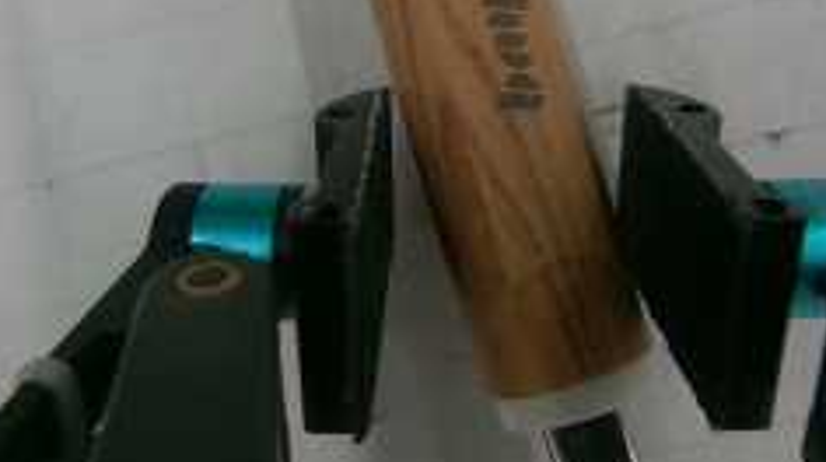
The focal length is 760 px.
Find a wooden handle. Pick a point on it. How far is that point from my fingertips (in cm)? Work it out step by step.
Where the fingertips would meet: at (489, 166), depth ~ 11.2 cm
Wooden handle: at (495, 117), depth ~ 9.0 cm
Forward = object depth - fingertip depth = 9.0 - 11.2 = -2.2 cm
Right of the fingertips ~ -0.1 cm
Down from the fingertips ~ -0.7 cm
Straight-line distance = sqrt(forward**2 + right**2 + down**2) = sqrt((-2.2)**2 + (-0.1)**2 + (-0.7)**2) = 2.3 cm
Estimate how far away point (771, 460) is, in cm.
10.2
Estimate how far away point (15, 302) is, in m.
0.115
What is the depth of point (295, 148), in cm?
11.2
